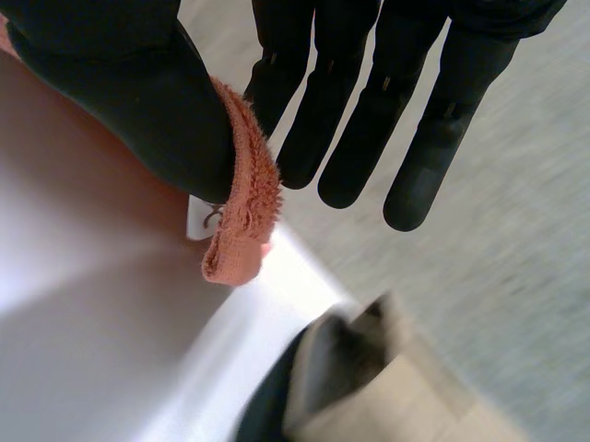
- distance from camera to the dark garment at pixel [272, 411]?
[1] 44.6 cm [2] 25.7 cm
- [2] 25.7 cm
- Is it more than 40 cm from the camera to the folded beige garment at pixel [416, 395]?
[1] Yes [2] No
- [2] No
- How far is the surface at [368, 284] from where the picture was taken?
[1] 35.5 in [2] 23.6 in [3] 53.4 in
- [2] 23.6 in
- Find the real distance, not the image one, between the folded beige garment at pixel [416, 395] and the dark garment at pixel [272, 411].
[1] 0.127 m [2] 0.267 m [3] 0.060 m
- [1] 0.127 m
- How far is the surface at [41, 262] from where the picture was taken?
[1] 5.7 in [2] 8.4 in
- [2] 8.4 in
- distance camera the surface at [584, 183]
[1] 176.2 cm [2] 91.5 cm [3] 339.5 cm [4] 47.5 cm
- [4] 47.5 cm
